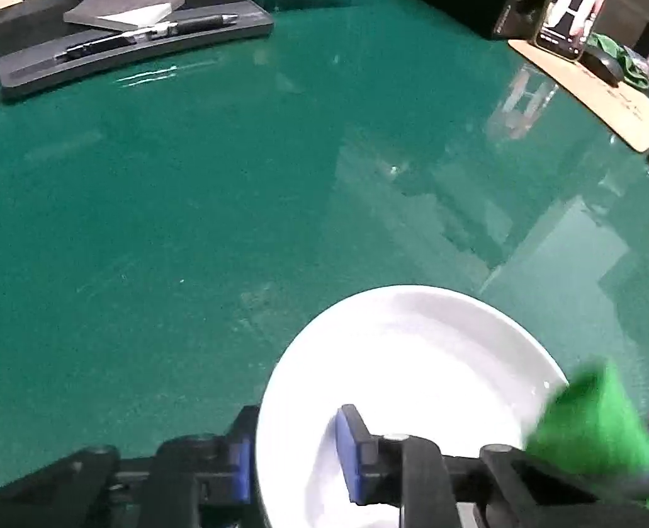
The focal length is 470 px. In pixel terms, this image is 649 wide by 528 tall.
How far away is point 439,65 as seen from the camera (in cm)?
38.8

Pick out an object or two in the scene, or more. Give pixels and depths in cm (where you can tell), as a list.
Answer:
- shallow white bowl [420, 355]
- green table [106, 222]: 20.6 cm
- phone [575, 2]: 45.0 cm
- cloth [597, 424]
- wooden board [609, 103]: 46.4 cm

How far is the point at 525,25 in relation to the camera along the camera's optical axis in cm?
48.3

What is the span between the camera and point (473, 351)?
175mm

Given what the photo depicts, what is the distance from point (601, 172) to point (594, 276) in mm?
141

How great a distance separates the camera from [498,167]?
0.307 meters

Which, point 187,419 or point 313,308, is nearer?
point 187,419

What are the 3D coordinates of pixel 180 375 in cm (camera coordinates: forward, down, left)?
(17.1, 4.3, 5.6)

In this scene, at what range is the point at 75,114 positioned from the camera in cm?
25.1

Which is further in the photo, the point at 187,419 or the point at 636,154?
the point at 636,154

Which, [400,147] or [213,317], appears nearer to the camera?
[213,317]

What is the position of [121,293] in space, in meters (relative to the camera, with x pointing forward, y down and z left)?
(0.186, 0.011, 0.086)

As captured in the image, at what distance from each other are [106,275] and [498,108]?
13.04 inches

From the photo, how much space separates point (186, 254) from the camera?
0.205m

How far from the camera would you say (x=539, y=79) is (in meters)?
0.441

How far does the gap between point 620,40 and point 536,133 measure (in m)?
1.525

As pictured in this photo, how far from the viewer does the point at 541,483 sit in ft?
0.253

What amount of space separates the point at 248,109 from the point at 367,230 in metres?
0.115
